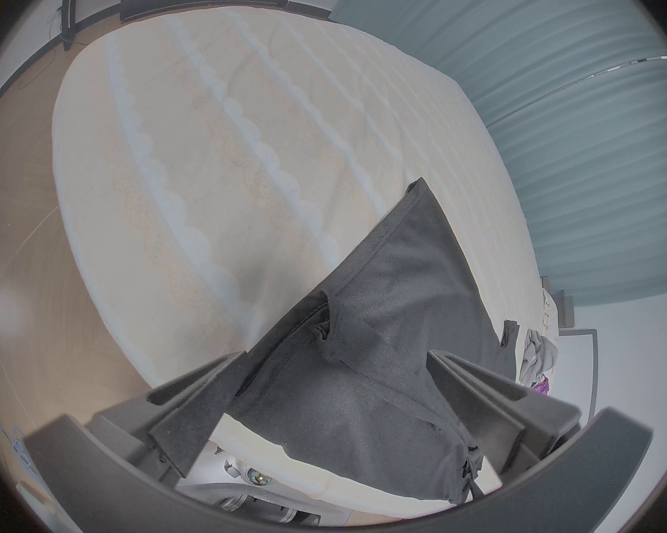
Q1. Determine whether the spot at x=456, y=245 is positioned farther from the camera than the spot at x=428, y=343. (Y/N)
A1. Y.

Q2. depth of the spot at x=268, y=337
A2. Looking through the camera, the spot at x=268, y=337 is about 11.9 cm away.

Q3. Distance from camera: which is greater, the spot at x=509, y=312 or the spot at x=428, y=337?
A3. Checking the spot at x=509, y=312 against the spot at x=428, y=337, the farther from the camera turns out to be the spot at x=509, y=312.

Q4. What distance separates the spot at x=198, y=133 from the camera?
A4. Relative to the camera, the spot at x=198, y=133 sits at a depth of 10.9 cm.

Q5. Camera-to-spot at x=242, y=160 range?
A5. The camera sees the spot at x=242, y=160 at a depth of 12.5 cm.

